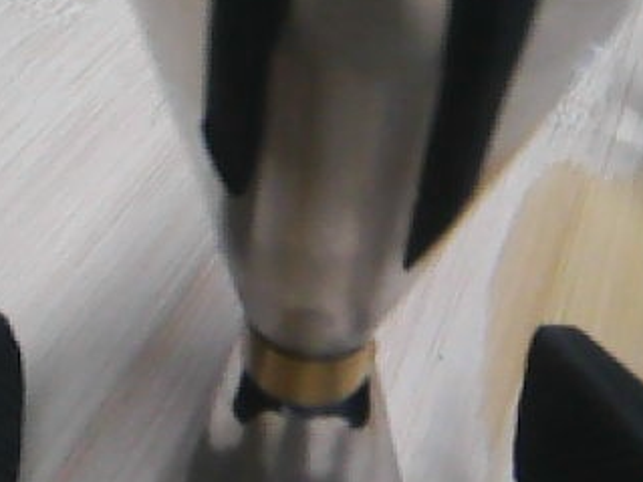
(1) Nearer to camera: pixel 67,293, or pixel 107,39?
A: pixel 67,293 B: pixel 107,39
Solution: A
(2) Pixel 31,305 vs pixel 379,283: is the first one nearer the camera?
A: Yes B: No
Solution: B
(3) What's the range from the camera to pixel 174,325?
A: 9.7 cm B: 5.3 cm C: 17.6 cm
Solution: C
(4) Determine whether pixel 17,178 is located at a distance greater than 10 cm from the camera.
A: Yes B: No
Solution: A
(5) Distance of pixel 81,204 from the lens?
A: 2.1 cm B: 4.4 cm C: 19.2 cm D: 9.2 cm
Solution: C
